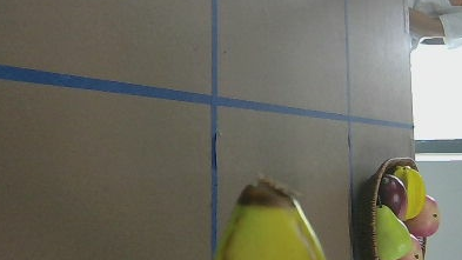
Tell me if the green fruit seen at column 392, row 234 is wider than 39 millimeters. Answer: yes
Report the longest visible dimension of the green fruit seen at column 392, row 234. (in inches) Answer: 3.0 inches
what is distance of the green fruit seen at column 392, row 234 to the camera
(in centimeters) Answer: 87.6 centimeters
